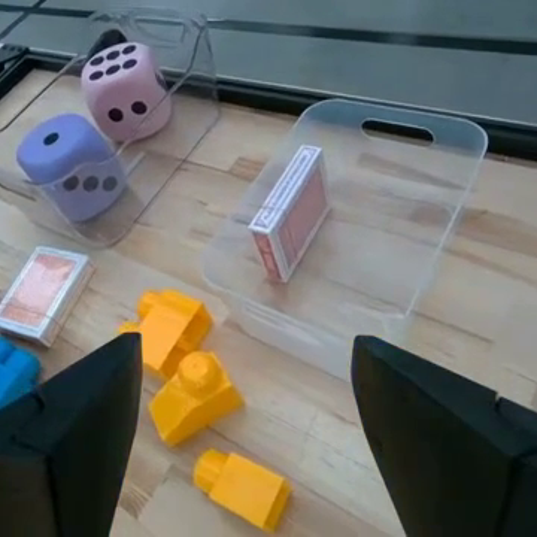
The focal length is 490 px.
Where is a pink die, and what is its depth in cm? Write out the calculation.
Pixel: (124, 88)
Edge pixels: (108, 47), (142, 138)
Apparent span = sqrt((142 - 108)^2 + (138 - 47)^2) = 97 px
Real span ≈ 10.6 cm
Depth = focal length * real span / apparent span = 490 * 10.6 / 97 = 53.5 cm
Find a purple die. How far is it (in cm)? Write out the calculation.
Pixel: (69, 161)
Edge pixels: (37, 125), (109, 207)
Apparent span = sqrt((109 - 37)^2 + (207 - 125)^2) = 109 px
Real span ≈ 10.8 cm
Depth = focal length * real span / apparent span = 490 * 10.8 / 109 = 48.6 cm
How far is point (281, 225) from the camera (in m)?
0.36
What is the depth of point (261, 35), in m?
2.25
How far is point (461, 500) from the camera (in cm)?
6.8
